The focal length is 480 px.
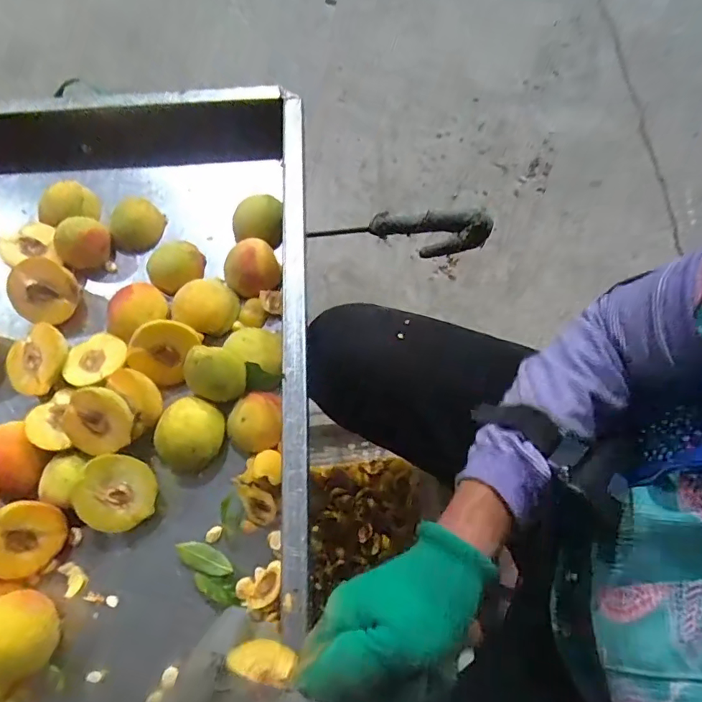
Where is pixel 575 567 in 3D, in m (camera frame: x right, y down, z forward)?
(0.184, 0.178, 0.390)

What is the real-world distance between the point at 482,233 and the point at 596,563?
516mm

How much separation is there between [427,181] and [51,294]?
0.848 meters

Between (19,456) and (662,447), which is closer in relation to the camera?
(662,447)

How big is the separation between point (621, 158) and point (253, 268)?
3.429 ft

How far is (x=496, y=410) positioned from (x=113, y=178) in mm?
504

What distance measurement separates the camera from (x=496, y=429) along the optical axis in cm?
31.3

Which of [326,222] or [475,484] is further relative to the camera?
[326,222]

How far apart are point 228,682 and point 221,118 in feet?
1.802

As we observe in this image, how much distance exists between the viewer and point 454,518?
0.285 m

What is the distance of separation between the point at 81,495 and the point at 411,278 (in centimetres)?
75.9

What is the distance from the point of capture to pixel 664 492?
271 millimetres

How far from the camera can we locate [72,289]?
479mm

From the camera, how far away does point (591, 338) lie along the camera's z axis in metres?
0.344

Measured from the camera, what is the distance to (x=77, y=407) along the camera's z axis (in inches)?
15.93

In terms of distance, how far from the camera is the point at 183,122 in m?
0.562

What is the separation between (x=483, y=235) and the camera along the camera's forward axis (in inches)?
28.28

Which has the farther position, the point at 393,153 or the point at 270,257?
the point at 393,153

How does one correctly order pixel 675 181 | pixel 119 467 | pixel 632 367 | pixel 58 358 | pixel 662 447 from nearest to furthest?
pixel 662 447
pixel 632 367
pixel 119 467
pixel 58 358
pixel 675 181

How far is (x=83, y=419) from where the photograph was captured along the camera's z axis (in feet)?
1.339

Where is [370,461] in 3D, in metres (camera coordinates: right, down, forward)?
(0.021, 0.118, 0.508)

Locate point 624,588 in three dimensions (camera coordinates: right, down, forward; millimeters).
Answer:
(161, 140, 279)

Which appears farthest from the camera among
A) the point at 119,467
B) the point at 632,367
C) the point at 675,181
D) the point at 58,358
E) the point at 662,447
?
the point at 675,181
